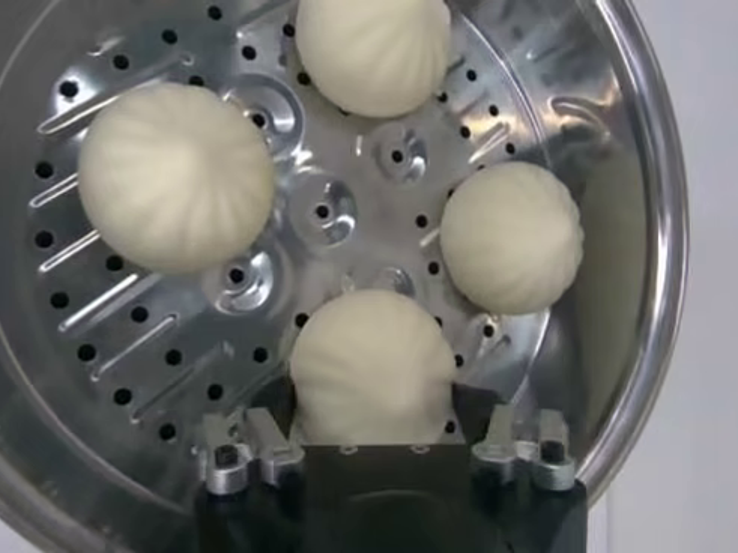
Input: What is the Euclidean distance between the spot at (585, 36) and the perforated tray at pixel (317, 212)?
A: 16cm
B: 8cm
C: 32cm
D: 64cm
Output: A
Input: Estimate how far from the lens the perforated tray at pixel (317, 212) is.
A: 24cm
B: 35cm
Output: A
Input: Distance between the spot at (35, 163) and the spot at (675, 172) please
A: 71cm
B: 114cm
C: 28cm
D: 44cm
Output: C
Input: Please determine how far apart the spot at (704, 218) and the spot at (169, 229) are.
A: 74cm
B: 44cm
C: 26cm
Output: B
